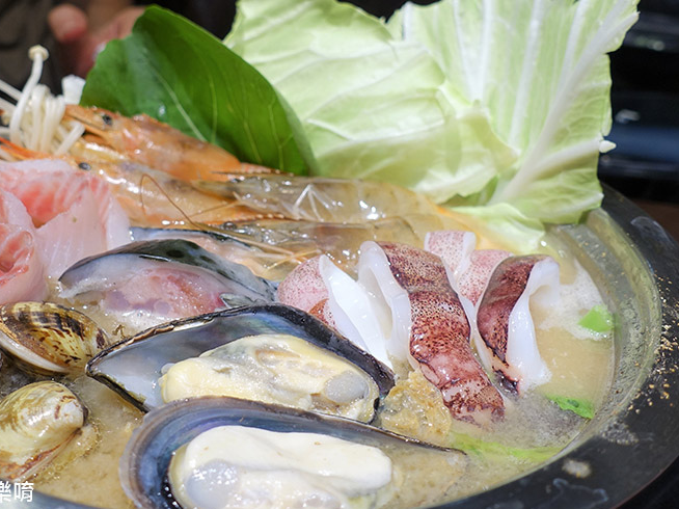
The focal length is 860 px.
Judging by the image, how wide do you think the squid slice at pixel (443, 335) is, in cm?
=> I'd put it at 1.8 cm.
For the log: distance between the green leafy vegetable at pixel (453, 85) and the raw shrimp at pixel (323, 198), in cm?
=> The distance is about 7.2 cm.
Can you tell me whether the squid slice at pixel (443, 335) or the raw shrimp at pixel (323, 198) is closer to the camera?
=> The squid slice is the nearer one.
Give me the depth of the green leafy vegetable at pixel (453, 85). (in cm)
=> Looks like 33.5 cm.
